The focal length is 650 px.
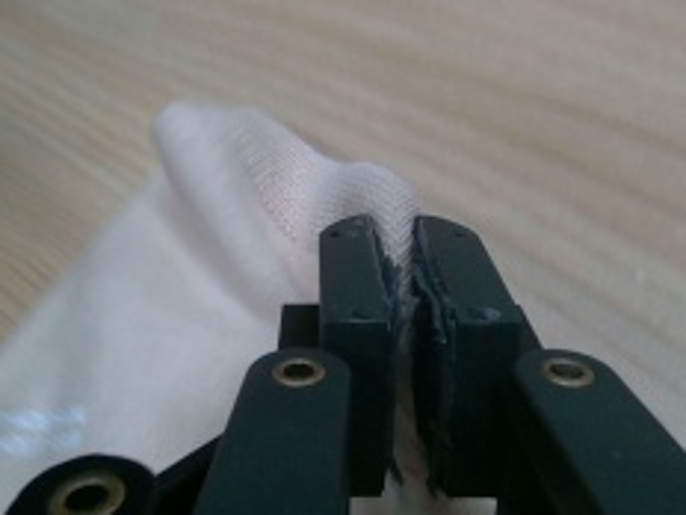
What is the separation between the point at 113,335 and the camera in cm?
10.2

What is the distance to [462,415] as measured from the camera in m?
0.07

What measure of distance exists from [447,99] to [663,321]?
66 millimetres

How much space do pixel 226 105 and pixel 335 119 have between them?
2.8 centimetres

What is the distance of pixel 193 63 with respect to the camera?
163 millimetres

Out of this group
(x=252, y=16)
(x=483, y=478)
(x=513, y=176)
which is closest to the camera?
(x=483, y=478)

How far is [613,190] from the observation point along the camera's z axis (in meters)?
0.13

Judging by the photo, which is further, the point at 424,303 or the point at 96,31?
the point at 96,31

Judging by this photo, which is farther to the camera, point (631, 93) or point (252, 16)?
point (252, 16)

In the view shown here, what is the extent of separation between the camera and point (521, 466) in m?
0.07

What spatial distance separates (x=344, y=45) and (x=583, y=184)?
0.07 metres

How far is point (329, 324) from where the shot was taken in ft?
0.24

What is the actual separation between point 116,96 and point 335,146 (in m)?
0.06

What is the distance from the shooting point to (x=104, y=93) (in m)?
0.16

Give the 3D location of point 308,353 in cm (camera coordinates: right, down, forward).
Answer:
(-0.4, 1.1, 7.2)

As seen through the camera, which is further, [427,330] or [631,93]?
[631,93]

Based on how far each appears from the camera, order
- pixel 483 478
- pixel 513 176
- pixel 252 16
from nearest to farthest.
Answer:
pixel 483 478 → pixel 513 176 → pixel 252 16

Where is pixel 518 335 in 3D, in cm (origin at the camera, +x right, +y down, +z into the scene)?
(2.0, 0.9, 7.4)

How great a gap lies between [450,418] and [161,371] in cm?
4.6

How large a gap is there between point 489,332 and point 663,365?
0.180 feet

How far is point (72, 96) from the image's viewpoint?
0.538ft

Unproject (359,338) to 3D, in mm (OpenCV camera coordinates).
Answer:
(2, 9, 75)

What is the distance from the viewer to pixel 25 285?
0.14 metres
